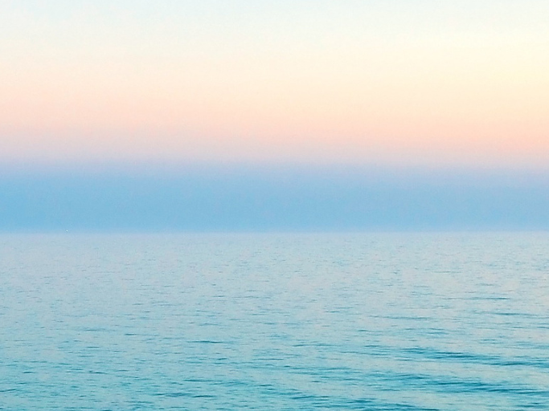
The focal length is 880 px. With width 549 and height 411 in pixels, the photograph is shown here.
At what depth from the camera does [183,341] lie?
5001 centimetres

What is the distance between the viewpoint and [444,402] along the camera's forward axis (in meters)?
31.5

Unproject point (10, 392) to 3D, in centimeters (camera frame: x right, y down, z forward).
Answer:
(-1020, 722, 3367)

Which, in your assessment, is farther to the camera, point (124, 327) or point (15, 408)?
point (124, 327)

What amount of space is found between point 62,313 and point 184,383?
3396 cm

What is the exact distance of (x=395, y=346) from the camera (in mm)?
46806

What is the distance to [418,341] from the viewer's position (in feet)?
160

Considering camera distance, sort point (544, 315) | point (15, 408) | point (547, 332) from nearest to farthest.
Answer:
point (15, 408) < point (547, 332) < point (544, 315)

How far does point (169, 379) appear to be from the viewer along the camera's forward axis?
36741 millimetres

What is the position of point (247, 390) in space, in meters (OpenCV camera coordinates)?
(-1.05, 7.13, 34.09)

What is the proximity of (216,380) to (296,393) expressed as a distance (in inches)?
180

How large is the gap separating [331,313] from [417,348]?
837 inches

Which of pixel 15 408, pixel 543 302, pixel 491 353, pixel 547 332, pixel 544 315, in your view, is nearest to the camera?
pixel 15 408

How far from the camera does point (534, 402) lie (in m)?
31.6

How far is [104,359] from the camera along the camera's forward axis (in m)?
42.6

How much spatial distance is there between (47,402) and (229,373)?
30.3 feet

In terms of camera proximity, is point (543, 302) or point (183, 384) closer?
point (183, 384)

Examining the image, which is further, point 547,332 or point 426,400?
point 547,332

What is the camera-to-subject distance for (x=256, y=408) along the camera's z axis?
99.5 feet

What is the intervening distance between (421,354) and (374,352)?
2338 millimetres

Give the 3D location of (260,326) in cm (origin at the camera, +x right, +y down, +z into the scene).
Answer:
(-95, 793, 5806)

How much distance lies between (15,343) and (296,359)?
16.5m

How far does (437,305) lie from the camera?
72264 millimetres
